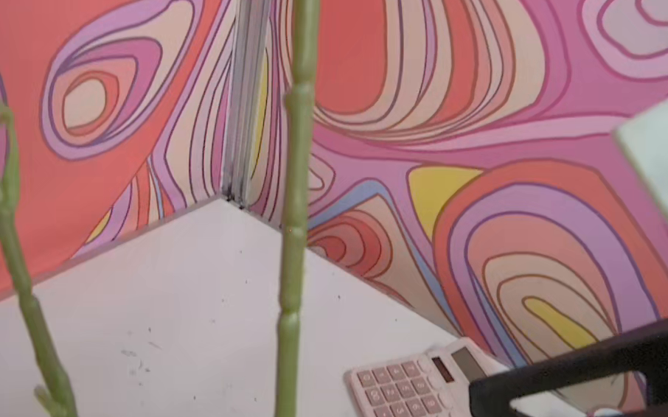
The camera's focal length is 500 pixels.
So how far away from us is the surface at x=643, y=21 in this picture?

~50.3 centimeters.

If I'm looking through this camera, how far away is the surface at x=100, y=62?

~56.2 centimeters.

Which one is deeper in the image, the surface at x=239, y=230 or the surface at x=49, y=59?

The surface at x=239, y=230.

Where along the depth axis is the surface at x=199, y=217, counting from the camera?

~73.3 centimeters.

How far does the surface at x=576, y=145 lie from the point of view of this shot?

~56.3 centimeters.

